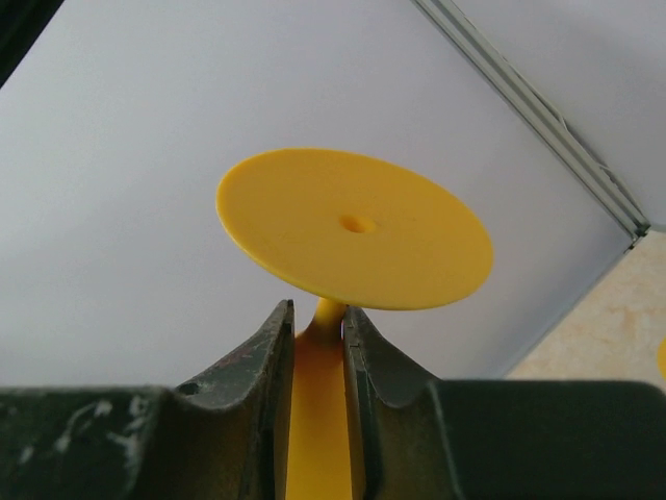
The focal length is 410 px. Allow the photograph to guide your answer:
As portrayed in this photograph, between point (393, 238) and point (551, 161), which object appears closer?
point (393, 238)

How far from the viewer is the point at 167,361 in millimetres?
730

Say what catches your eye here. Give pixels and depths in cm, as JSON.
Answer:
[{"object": "stem", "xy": [316, 417], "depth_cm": 11.5}]

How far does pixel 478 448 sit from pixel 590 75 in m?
0.66

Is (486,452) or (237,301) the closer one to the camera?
(486,452)

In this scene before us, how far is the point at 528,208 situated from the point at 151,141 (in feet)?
2.12

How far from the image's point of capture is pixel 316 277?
0.10 meters

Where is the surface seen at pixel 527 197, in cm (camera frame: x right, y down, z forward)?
(34.3, -9.9, 71.7)

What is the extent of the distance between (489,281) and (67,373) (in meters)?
0.78

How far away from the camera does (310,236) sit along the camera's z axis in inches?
4.22

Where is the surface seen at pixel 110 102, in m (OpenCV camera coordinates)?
(-0.343, -0.232, 0.623)

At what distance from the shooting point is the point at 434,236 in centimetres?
11.6

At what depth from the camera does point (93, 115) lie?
62.5 centimetres

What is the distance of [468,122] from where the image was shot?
678mm

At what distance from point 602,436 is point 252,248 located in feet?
0.27

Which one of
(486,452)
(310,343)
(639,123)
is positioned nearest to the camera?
(486,452)

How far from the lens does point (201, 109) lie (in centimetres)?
63.6

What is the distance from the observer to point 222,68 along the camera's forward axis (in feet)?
2.05
